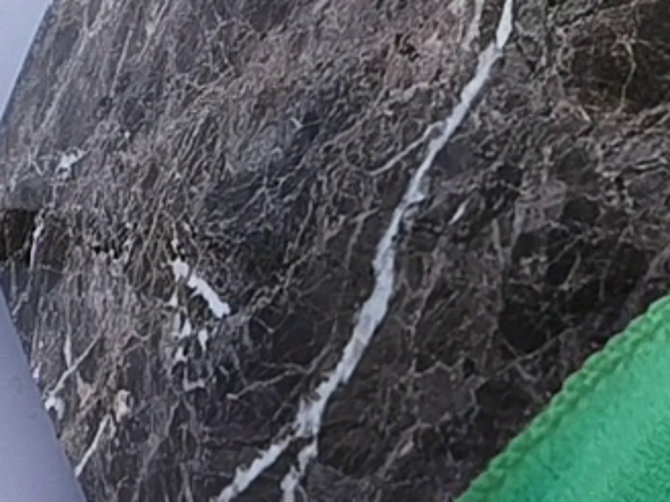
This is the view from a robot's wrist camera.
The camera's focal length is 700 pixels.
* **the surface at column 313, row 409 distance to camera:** 20 cm
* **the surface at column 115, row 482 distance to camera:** 28 cm
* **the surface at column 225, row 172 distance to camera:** 24 cm
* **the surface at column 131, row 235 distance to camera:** 28 cm
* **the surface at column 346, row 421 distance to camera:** 19 cm
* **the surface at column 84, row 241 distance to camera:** 31 cm
